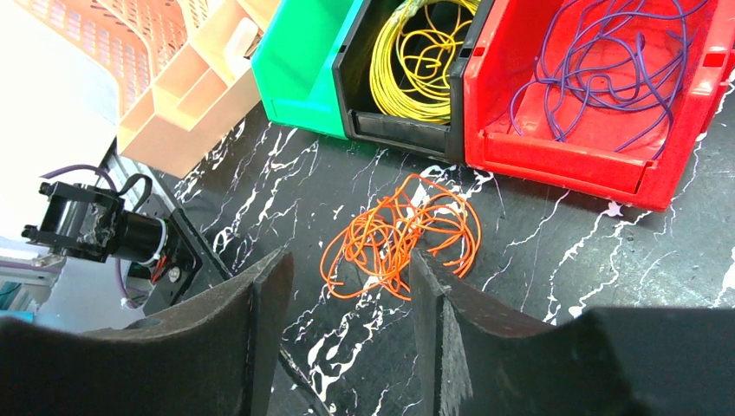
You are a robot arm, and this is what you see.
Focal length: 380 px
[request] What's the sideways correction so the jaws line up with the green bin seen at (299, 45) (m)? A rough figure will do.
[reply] 0.06 meters to the left.
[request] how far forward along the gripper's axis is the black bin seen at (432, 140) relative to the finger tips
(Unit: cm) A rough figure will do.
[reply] 14 centimeters.
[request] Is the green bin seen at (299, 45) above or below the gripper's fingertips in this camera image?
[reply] Above.
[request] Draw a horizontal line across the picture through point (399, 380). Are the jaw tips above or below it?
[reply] Above.
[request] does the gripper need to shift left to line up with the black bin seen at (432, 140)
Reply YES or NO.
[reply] NO.
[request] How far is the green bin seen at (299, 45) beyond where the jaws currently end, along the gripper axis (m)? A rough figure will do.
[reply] 0.32 meters.
